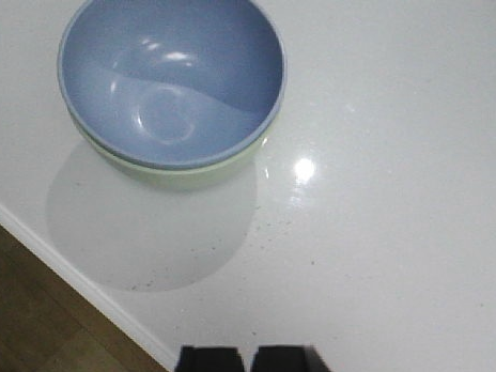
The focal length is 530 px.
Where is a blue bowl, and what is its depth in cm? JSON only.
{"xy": [171, 82], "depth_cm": 37.4}
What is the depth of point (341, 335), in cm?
32.7
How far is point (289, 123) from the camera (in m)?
0.391
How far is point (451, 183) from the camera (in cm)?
37.7
